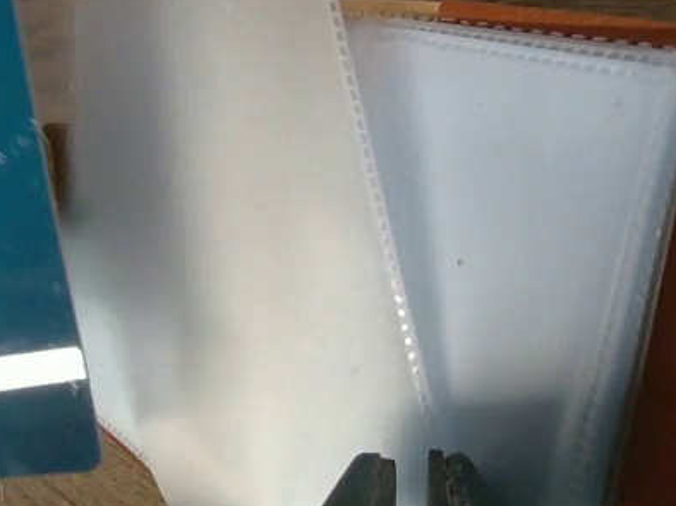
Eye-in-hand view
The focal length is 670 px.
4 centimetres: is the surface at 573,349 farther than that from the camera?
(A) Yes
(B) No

A

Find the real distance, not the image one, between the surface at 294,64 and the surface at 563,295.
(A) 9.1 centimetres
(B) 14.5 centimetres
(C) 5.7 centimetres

C

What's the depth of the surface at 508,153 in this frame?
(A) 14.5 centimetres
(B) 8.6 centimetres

B

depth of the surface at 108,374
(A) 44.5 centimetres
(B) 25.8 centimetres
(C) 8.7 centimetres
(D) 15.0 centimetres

D

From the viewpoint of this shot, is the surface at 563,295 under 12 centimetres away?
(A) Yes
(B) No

A

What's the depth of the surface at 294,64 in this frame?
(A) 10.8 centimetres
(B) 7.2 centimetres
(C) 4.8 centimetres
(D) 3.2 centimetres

A

